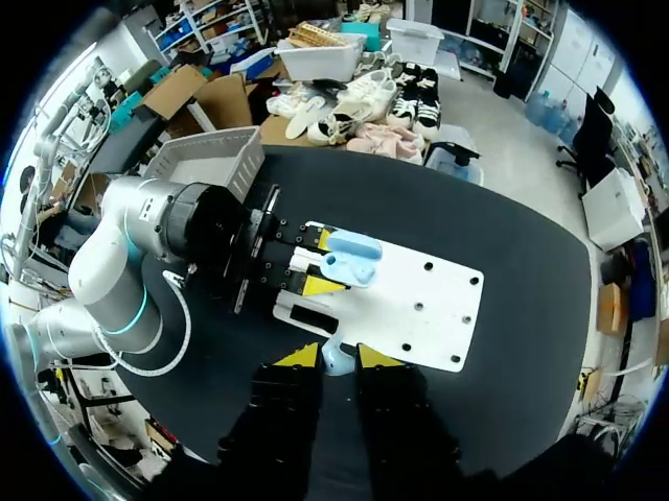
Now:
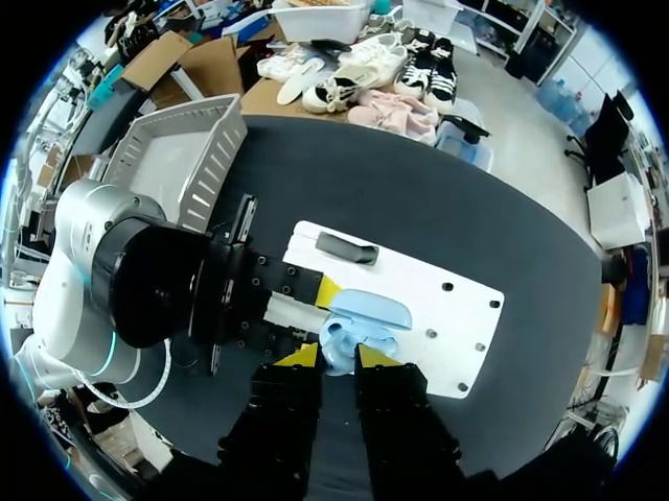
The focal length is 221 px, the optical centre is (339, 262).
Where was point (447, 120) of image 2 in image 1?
[439, 146]
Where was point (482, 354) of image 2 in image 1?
[470, 326]
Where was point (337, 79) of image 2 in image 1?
[336, 115]
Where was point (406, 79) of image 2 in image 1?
[395, 111]
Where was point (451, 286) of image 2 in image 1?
[430, 265]
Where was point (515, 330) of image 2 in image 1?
[501, 307]
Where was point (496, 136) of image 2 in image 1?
[487, 157]
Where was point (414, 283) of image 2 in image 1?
[400, 265]
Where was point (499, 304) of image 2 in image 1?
[478, 280]
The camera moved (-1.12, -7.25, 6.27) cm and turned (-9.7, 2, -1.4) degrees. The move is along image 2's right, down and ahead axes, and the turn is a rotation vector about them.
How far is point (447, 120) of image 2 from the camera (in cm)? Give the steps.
Match in image 1: (439, 146)
Lens distortion: too large to triangulate
Depth by eye ≈ 87.0 cm
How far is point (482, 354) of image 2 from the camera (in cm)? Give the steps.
Match in image 1: (470, 326)
Lens distortion: too large to triangulate
Depth by eye ≈ 23.5 cm
